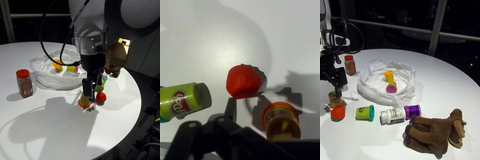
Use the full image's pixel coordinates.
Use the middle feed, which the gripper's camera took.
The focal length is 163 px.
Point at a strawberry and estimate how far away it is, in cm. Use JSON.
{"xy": [242, 80], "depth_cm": 19.2}
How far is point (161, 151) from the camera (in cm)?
24.5
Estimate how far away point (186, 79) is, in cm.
24.7
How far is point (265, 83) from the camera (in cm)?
23.3
